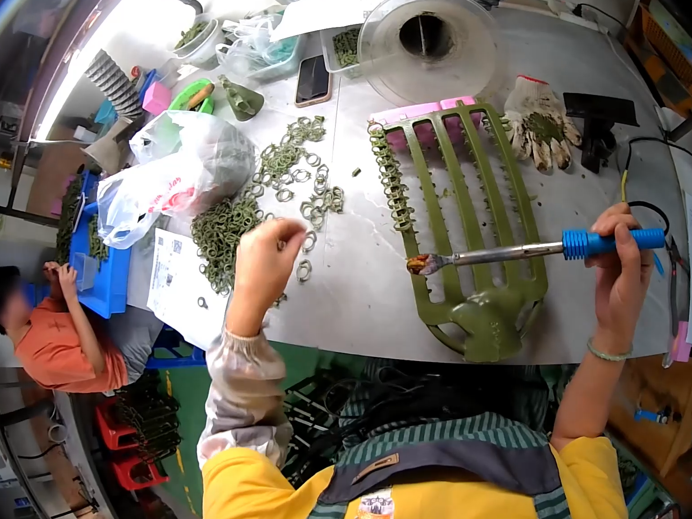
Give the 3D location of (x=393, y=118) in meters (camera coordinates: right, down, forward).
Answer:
(0.069, -0.205, 0.361)

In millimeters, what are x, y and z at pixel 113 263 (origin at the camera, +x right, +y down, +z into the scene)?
(-662, 4, 586)

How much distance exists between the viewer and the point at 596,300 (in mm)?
201

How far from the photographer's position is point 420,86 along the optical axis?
1.369 ft

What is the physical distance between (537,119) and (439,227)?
29.3 centimetres

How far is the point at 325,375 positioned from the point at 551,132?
1134 mm

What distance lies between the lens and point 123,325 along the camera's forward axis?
0.83m

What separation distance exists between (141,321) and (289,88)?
1.01 metres

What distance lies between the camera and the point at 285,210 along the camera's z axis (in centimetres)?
48.1

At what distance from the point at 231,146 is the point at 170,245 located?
0.978 ft

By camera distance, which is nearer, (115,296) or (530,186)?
(530,186)

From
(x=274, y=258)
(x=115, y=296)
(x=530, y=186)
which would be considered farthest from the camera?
(x=115, y=296)

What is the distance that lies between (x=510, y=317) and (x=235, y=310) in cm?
32.6

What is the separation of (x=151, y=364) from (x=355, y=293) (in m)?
1.21

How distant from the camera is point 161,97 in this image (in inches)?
26.58

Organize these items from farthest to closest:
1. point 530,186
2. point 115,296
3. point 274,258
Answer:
point 115,296 > point 530,186 > point 274,258

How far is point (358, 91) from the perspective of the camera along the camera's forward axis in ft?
1.53

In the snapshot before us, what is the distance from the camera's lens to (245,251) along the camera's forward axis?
0.31 meters

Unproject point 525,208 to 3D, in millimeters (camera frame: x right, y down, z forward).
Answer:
(229, -68, 297)

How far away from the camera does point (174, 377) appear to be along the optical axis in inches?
61.97

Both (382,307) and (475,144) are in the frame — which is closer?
(475,144)

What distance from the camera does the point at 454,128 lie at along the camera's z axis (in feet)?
1.22
